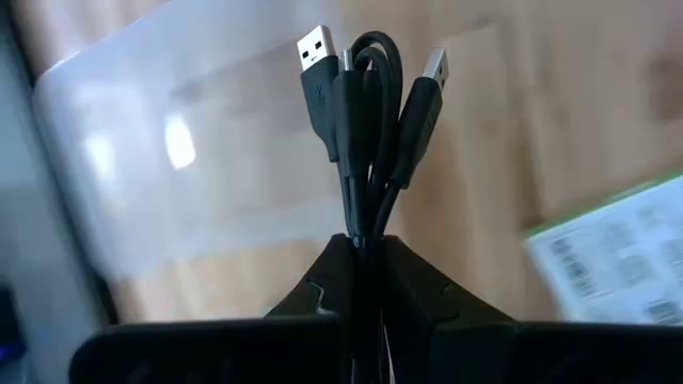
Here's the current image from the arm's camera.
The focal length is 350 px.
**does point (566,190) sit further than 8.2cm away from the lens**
yep

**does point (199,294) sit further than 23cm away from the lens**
yep

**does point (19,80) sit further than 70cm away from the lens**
nope

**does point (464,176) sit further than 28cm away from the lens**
nope

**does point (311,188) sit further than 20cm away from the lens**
yep

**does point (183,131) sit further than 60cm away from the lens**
nope

